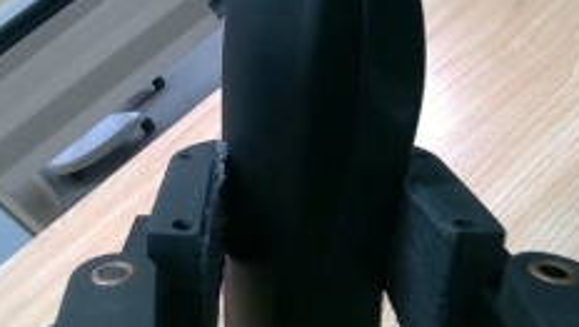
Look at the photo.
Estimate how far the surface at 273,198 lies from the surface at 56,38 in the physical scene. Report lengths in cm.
149.5 cm
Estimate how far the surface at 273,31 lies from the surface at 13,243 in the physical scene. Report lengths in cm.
157.6 cm
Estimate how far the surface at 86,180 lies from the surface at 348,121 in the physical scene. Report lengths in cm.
205.1 cm
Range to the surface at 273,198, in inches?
3.4 in
